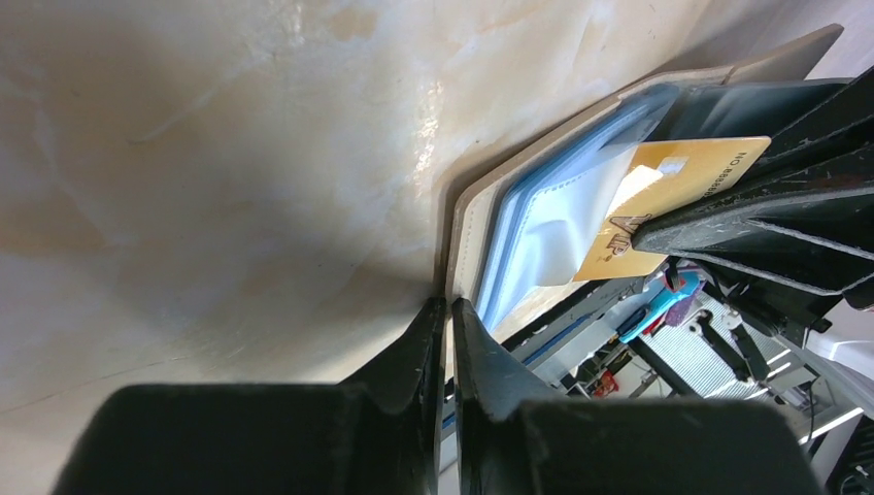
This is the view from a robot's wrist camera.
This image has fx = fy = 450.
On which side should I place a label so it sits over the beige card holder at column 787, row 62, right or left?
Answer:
Right
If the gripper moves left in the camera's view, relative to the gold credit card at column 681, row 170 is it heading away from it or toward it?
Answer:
Away from it
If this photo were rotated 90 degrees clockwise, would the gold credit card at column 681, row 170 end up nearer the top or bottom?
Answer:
Bottom
